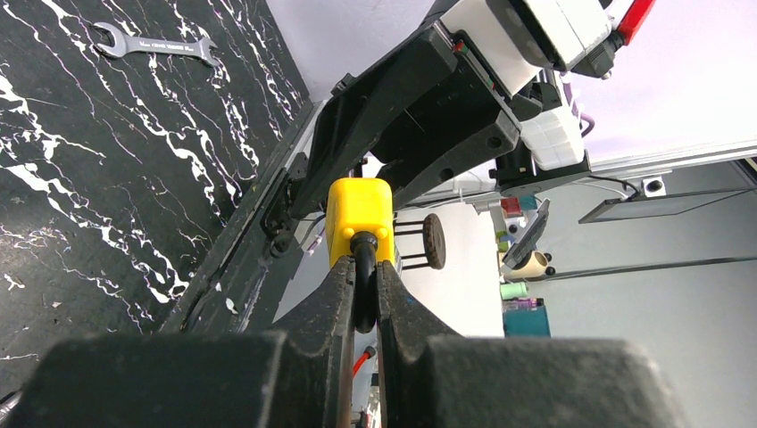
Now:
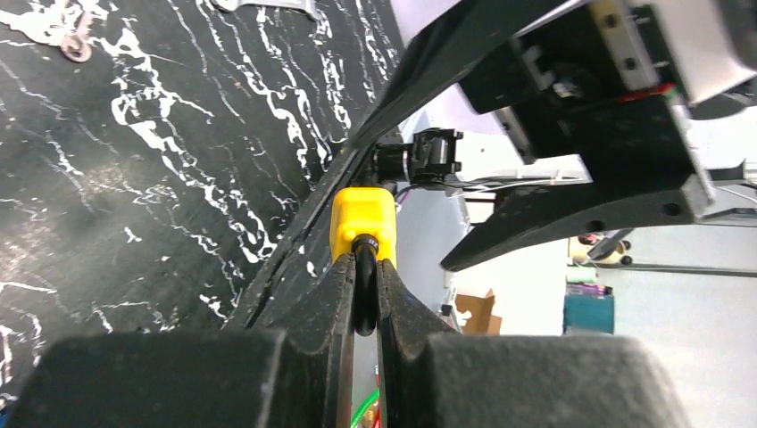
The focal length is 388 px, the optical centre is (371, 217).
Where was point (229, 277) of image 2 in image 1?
[136, 320]
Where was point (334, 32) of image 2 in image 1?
[232, 77]
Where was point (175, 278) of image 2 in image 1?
[69, 325]
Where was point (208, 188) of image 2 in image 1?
[105, 229]
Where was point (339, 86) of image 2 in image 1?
[243, 126]
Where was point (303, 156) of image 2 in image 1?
[210, 193]
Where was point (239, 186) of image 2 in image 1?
[141, 226]
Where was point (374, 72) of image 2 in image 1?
[279, 113]
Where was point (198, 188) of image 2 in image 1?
[93, 229]
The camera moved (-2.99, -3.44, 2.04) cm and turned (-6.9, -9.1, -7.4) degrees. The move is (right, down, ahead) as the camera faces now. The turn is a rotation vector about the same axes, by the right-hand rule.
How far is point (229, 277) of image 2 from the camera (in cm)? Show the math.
In image 1: (136, 320)
Lens distortion: small
Without the rotation = (136, 320) rotated by (6.9, 9.1, 7.4) degrees = (210, 241)
Parallax in y = 241 - 277 = -36 px
Pixels from centre = 241 - 217 = 24 px
Depth = (focal length * move down - pixels from centre * move ahead) / parallax = (388 * (-3.44) - 24 * 2.04) / (-36) = (-1334.72 - 48.96) / (-36) = -1383.68 / (-36) = 38.4 cm
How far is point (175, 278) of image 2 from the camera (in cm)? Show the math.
In image 1: (69, 325)
Lens distortion: small
Without the rotation = (69, 325) rotated by (6.9, 9.1, 7.4) degrees = (155, 237)
Parallax in y = 237 - 278 = -41 px
Pixels from centre = 237 - 217 = 20 px
Depth = (focal length * move down - pixels from centre * move ahead) / parallax = (388 * (-3.44) - 20 * 2.04) / (-41) = (-1334.72 - 40.8) / (-41) = -1375.52 / (-41) = 33.5 cm
